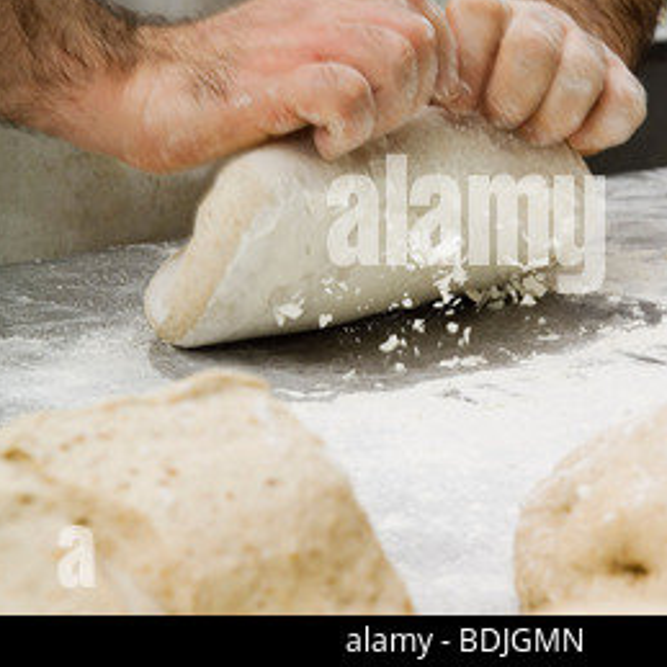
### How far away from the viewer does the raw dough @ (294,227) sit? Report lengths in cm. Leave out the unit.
87.2

